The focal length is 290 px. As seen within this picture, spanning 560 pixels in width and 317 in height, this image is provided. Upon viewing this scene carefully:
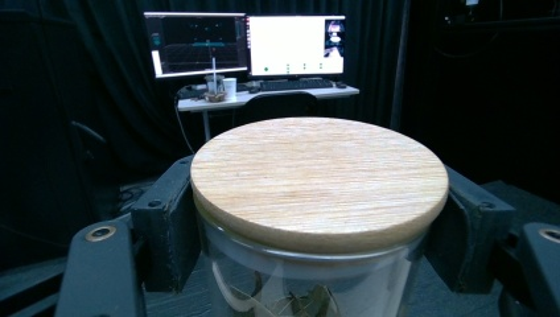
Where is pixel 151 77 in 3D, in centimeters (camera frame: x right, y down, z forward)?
(-84.5, -53.6, 187.8)

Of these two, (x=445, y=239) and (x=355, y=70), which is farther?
(x=355, y=70)

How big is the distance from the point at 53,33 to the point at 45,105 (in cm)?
30.6

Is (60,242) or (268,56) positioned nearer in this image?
(60,242)

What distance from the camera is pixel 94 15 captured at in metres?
1.634

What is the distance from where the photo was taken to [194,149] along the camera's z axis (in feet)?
6.880

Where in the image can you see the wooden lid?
[320,178]

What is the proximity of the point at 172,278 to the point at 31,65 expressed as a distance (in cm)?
145.9

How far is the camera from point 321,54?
1769mm

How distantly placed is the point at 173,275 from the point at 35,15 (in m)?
1.466

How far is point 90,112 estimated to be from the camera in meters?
1.602

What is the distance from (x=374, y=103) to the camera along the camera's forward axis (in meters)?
2.293

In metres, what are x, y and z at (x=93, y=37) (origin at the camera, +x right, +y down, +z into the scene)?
(-1.108, -0.719, 1.688)

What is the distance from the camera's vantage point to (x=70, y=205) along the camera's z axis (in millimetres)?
1343

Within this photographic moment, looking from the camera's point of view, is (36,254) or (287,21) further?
(287,21)

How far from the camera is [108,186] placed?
1751 mm

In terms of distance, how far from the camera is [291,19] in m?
1.677

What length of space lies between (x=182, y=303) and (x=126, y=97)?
1966 millimetres
